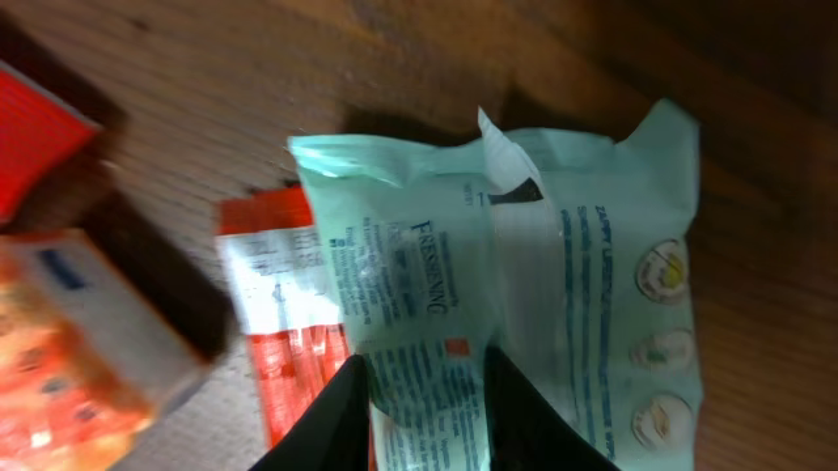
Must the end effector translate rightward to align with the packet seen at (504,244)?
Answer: yes
